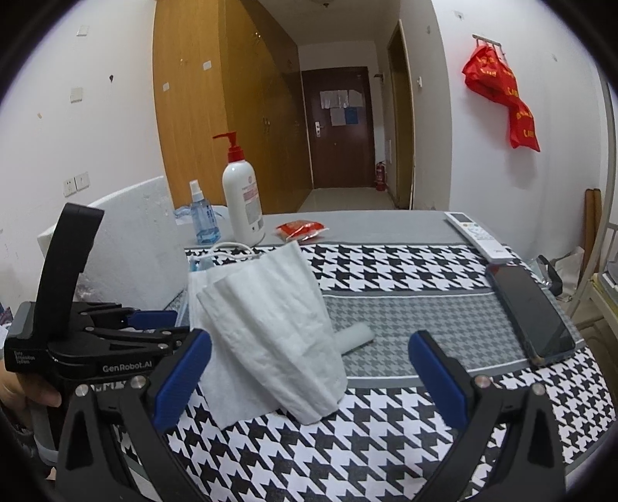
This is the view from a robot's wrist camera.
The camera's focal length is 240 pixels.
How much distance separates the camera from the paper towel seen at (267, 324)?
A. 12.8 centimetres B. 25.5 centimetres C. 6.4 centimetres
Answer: A
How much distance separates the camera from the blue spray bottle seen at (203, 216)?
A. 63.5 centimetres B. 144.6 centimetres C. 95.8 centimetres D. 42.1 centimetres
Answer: D
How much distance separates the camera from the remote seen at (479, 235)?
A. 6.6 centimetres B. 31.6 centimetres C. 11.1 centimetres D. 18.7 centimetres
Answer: B
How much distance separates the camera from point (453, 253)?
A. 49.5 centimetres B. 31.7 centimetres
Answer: B
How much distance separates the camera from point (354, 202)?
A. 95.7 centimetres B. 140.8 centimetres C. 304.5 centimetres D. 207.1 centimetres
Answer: C
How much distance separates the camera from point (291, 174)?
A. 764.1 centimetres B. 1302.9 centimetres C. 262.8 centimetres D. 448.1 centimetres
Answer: C
